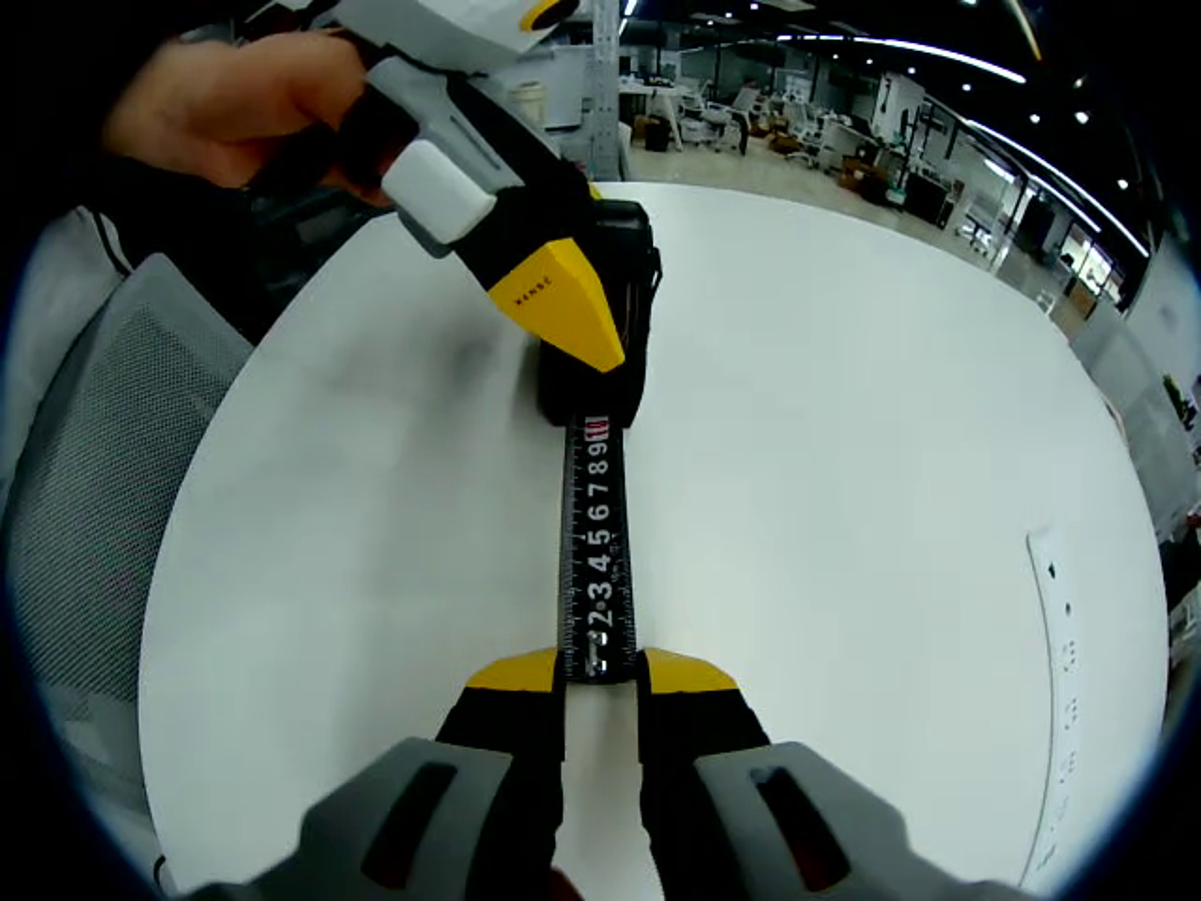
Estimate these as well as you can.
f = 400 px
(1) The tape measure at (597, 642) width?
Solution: I'd put it at 2.2 cm.
